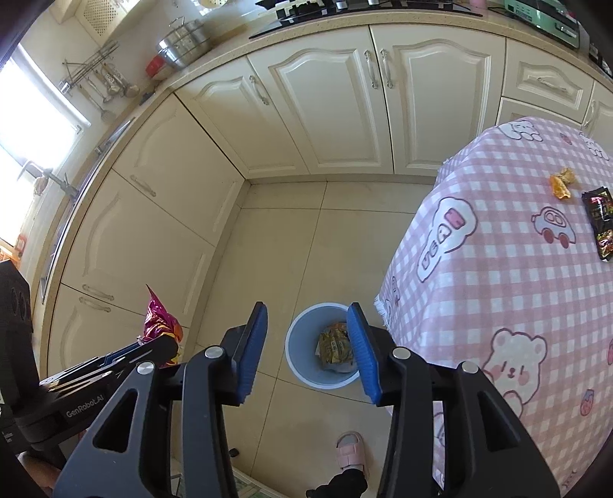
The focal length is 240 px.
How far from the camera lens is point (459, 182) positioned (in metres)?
0.202

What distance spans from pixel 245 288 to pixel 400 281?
2.962 feet

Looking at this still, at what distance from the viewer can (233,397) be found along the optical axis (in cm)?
6.2

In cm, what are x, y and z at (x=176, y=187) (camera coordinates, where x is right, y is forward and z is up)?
(-54.5, 85.9, 25.7)

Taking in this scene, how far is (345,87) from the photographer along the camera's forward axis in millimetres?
633

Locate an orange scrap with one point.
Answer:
(561, 184)

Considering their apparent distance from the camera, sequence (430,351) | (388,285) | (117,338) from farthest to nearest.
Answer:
(117,338), (388,285), (430,351)

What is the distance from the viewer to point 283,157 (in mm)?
1055

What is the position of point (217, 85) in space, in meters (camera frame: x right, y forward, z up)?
(-0.336, 0.694, 0.623)

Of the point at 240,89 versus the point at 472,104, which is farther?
the point at 240,89

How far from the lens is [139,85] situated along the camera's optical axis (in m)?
0.912

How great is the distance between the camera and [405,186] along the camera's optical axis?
1006 millimetres

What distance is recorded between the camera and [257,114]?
82.7 centimetres

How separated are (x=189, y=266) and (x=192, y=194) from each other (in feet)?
1.058

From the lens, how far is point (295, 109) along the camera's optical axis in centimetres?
77.1

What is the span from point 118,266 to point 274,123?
2.682 ft

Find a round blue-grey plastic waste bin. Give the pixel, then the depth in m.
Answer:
[326, 347], 0.776 m

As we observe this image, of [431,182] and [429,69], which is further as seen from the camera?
[431,182]

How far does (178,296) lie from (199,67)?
0.952 meters

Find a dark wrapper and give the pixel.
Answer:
[602, 226]
